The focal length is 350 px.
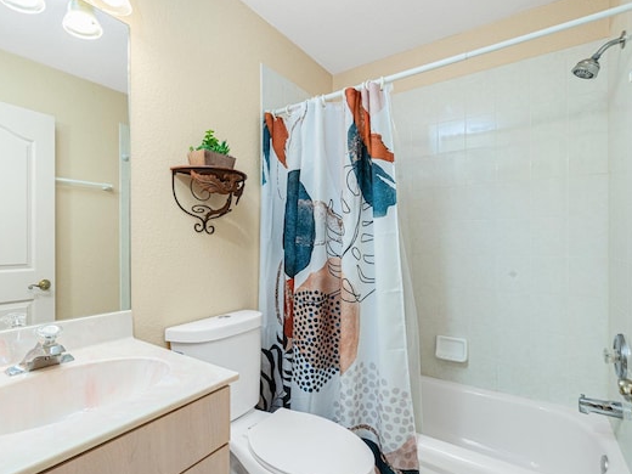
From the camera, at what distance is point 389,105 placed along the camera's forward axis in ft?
4.87

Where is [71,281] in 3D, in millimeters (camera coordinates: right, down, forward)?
(-796, 144, 1075)

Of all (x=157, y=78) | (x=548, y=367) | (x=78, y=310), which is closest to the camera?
(x=78, y=310)

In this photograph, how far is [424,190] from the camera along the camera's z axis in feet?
6.92

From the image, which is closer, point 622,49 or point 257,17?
point 622,49

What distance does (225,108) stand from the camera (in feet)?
5.27

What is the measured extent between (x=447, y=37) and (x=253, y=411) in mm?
2226

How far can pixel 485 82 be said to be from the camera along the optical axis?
1.94 m

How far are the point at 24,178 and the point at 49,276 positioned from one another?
0.99ft

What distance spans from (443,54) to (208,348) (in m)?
2.03

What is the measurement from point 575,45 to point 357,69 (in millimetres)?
1161

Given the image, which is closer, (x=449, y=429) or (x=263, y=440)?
(x=263, y=440)

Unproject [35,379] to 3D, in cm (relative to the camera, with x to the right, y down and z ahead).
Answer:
(-72, 37, 84)

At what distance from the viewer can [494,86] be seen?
1923mm

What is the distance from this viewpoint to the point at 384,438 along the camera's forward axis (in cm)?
138

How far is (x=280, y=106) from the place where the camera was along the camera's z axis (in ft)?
6.34

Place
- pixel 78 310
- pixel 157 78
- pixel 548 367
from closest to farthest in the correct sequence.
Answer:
pixel 78 310 → pixel 157 78 → pixel 548 367

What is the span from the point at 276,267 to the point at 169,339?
2.10 ft

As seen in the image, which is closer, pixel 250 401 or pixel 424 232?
pixel 250 401

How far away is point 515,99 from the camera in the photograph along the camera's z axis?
6.13 ft

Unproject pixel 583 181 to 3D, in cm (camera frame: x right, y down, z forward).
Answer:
(125, -26, 171)

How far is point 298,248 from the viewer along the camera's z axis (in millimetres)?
1642

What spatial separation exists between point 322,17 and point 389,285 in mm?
1437
